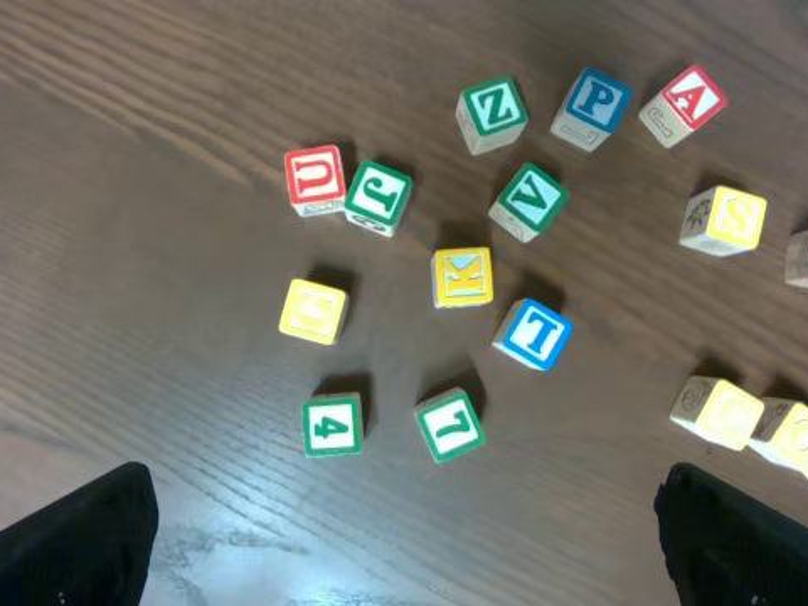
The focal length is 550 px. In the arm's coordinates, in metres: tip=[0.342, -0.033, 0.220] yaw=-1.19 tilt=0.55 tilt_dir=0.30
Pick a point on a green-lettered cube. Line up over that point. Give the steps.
Green-lettered cube: at (329, 413)
Spot straight below the gripper: (381, 398)
Error right in the image ≈ -0.027 m
Error up in the image ≈ -0.006 m
Image right, in the arm's axes = (cos(yaw), sin(yaw)) = (cos(-1.19), sin(-1.19)) = (0.372, -0.928)
Image up, in the arm's axes = (-sin(yaw), cos(yaw)) = (0.928, 0.372)
Move = error right · image right + error up · image up = -0.027 · (0.372, -0.928) + (-0.006) · (0.928, 0.372) = (-0.016, 0.023) m
Goal = tip + move = (0.342, -0.033) + (-0.016, 0.023) = (0.326, -0.010) m
Distance to move = √((-0.016)² + 0.023²) = 0.028 m
Lined up before moving (within 0.02 m)? 0.028 ≥ 0.02, so no
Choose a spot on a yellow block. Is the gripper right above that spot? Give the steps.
Yellow block: at (315, 305)
Spot straight below the gripper: (381, 398)
Error right in the image ≈ -0.036 m
Error up in the image ≈ 0.051 m
Image right, in the arm's axes = (cos(yaw), sin(yaw)) = (cos(-1.19), sin(-1.19)) = (0.372, -0.928)
Image up, in the arm's axes = (-sin(yaw), cos(yaw)) = (0.928, 0.372)
Move = error right · image right + error up · image up = -0.036 · (0.372, -0.928) + 0.051 · (0.928, 0.372) = (0.034, 0.052) m
Goal = tip + move = (0.342, -0.033) + (0.034, 0.052) = (0.376, 0.019) m
Distance to move = √(0.034² + 0.052²) = 0.062 m
Lined up (within 0.02 m)? 0.062 ≥ 0.02, so no
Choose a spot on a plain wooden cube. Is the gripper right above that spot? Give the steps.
Plain wooden cube: at (719, 411)
Spot straight below the gripper: (381, 398)
Error right in the image ≈ 0.183 m
Error up in the image ≈ -0.005 m
Image right, in the arm's axes = (cos(yaw), sin(yaw)) = (cos(-1.19), sin(-1.19)) = (0.372, -0.928)
Image up, in the arm's axes = (-sin(yaw), cos(yaw)) = (0.928, 0.372)
Move = error right · image right + error up · image up = 0.183 · (0.372, -0.928) + (-0.005) · (0.928, 0.372) = (0.063, -0.172) m
Goal = tip + move = (0.342, -0.033) + (0.063, -0.172) = (0.405, -0.205) m
Distance to move = √(0.063² + (-0.172)²) = 0.183 m
Lined up (within 0.02 m)? 0.183 ≥ 0.02, so no
